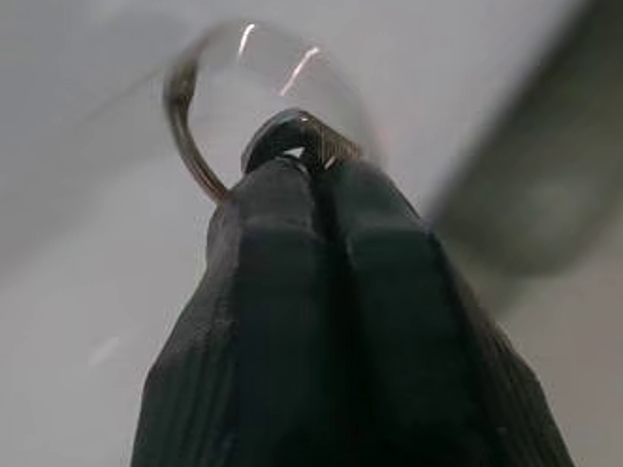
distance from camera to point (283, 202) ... 8 cm
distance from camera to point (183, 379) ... 6 cm
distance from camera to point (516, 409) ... 7 cm
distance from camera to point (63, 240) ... 15 cm
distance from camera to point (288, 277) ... 7 cm
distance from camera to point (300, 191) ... 9 cm
